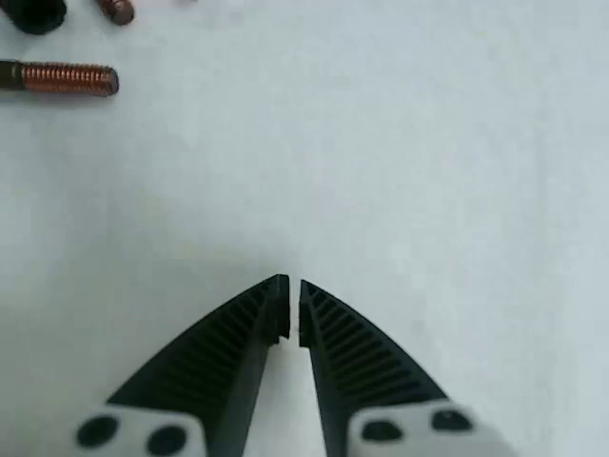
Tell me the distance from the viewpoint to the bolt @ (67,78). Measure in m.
0.142 m
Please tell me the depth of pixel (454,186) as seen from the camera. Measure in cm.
16.2 cm
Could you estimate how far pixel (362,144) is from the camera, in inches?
6.3 in
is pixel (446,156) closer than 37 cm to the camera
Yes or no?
Yes
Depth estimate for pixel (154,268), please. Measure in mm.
150 mm
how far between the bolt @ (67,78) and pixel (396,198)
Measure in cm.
12.0 cm
